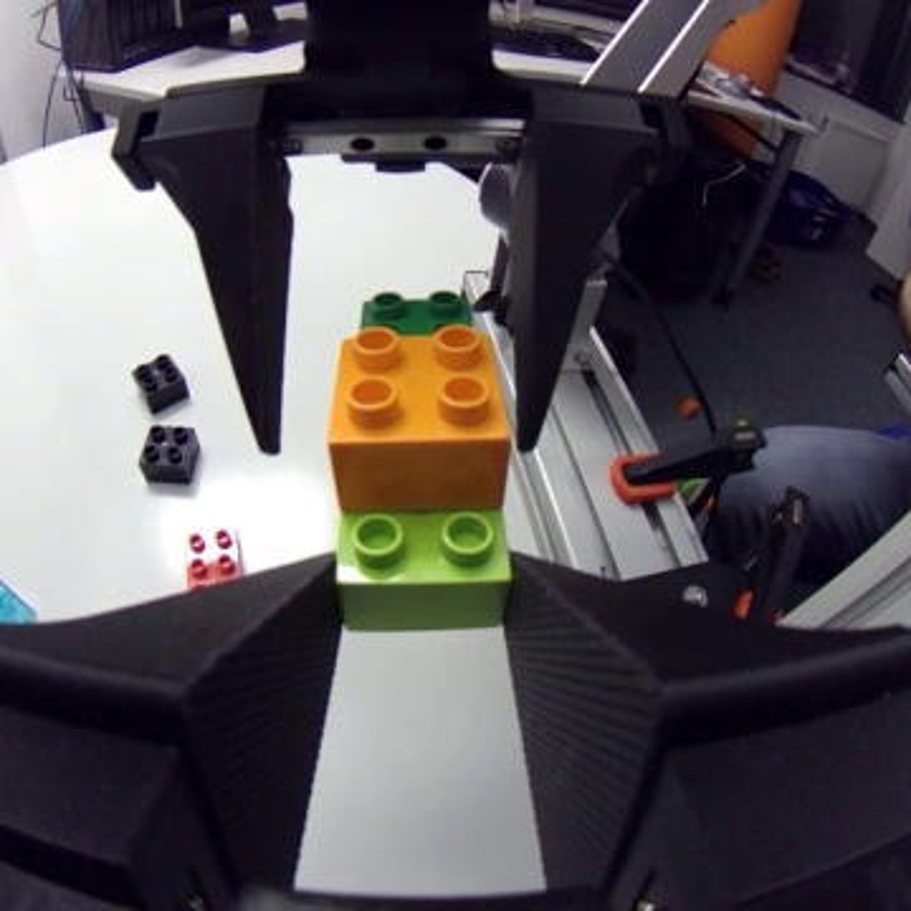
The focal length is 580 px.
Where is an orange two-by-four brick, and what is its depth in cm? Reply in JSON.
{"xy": [421, 441], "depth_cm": 10.3}
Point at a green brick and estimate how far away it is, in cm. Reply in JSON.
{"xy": [426, 568], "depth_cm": 10.4}
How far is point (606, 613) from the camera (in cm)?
6.1
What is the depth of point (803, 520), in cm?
26.0
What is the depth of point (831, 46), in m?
1.891
